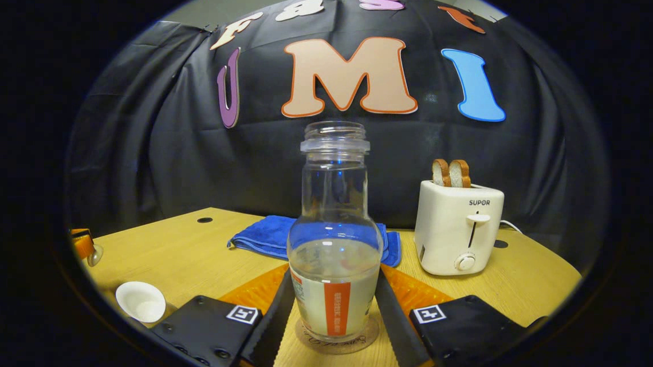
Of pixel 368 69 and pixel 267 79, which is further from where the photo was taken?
pixel 267 79

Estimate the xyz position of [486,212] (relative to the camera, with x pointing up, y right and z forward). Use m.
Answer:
(-0.047, 0.236, 0.191)

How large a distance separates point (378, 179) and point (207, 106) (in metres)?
0.74

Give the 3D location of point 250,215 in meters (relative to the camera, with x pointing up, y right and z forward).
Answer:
(-0.133, -0.283, 0.630)

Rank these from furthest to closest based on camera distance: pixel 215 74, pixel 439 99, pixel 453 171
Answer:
pixel 215 74 → pixel 439 99 → pixel 453 171

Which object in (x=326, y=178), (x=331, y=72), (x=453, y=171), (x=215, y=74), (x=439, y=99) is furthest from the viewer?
(x=215, y=74)

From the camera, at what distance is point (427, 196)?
1.031 feet

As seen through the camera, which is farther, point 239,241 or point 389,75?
point 389,75

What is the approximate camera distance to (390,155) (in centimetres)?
46.4

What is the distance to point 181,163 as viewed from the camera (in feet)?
2.26

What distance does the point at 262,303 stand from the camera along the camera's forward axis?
0.263 feet

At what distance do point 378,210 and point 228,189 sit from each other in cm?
54.4

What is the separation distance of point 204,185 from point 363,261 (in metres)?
0.79

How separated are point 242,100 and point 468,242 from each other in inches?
29.77

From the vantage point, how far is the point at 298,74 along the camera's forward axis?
0.48 metres

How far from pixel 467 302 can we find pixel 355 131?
12.7 cm

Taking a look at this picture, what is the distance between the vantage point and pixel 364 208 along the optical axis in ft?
0.34

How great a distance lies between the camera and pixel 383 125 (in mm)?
453

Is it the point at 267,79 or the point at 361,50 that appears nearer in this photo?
the point at 361,50

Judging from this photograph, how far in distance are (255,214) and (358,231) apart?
60.2 cm

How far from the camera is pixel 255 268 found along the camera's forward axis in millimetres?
292

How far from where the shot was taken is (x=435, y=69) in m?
0.37

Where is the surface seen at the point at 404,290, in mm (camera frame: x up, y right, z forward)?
(-78, 49, 91)
